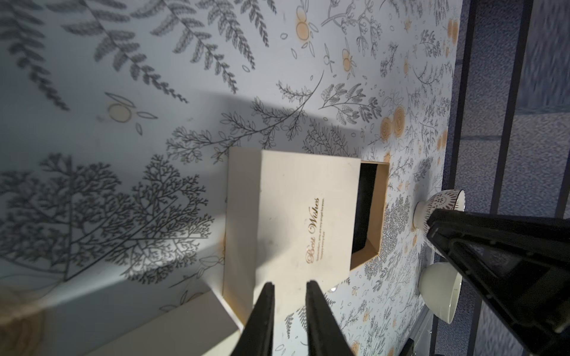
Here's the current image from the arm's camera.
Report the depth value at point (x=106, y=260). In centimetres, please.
It's about 8.8 cm away.
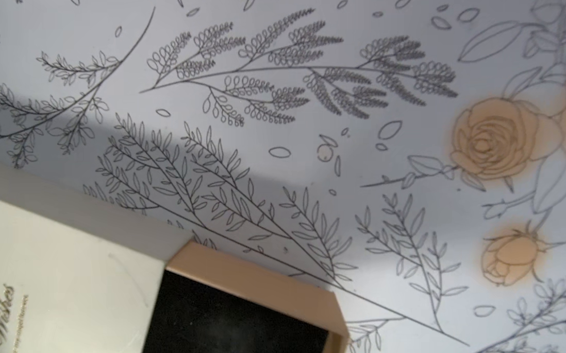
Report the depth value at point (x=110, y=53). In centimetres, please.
It's about 13.0 cm away.
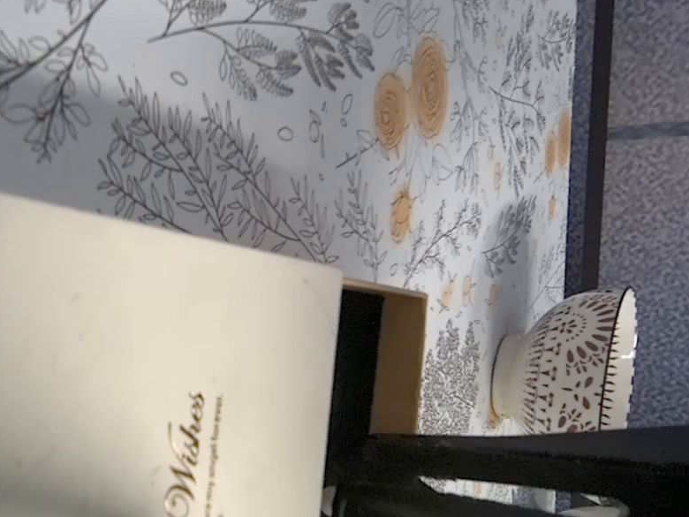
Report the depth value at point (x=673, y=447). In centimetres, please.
It's about 16.3 cm away.
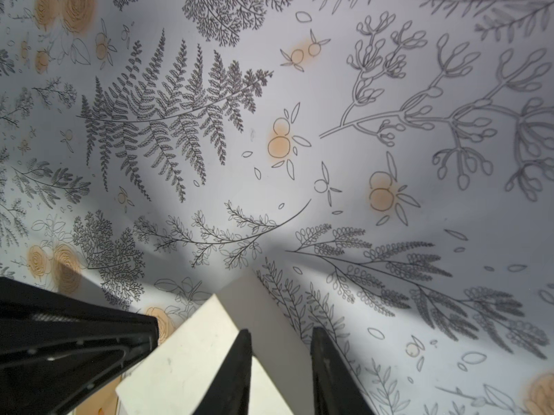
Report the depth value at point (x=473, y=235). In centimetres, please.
It's about 9.7 cm away.
